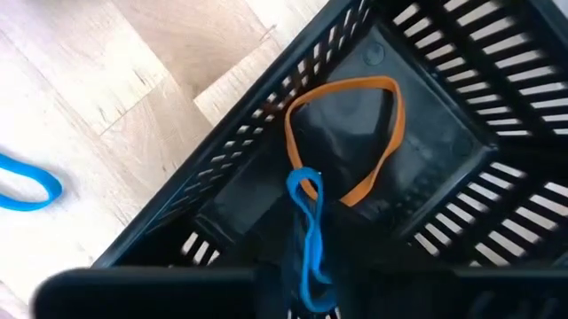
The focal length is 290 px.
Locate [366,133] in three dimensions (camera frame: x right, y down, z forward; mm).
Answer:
(39, -12, 135)

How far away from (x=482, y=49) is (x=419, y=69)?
0.099ft

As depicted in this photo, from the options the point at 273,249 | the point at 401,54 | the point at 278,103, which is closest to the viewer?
the point at 273,249

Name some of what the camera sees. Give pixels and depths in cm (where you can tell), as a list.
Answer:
- blue rubber band (312, 225)
- orange rubber band (355, 133)
- black slatted basket (461, 133): 13.6 cm

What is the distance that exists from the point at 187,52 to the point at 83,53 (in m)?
0.047

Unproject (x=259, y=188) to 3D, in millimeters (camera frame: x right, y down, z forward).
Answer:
(-11, 15, 140)

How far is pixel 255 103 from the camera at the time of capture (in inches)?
3.28

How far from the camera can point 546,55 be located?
8.6cm

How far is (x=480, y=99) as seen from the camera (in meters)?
0.121

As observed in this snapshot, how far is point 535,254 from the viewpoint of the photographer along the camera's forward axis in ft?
0.323

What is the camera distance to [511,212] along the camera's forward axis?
0.113 m

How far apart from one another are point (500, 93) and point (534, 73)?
17 mm

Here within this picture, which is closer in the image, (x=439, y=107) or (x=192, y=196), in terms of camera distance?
(x=192, y=196)

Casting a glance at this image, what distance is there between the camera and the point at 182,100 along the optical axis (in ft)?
0.439

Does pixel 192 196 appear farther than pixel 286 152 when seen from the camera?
No

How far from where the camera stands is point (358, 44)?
127 millimetres

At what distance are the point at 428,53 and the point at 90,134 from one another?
158 millimetres

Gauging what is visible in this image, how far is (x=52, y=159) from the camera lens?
138mm
